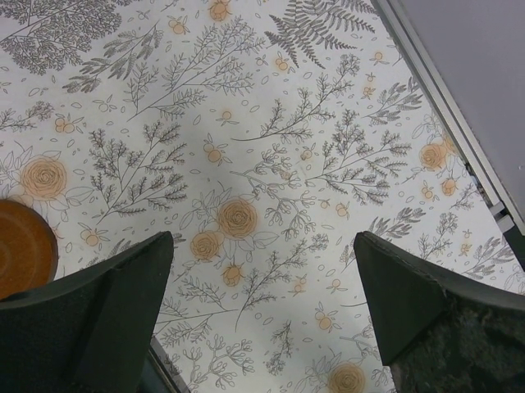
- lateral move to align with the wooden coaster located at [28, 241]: Left 21 cm.
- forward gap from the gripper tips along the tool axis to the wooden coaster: 7 cm.
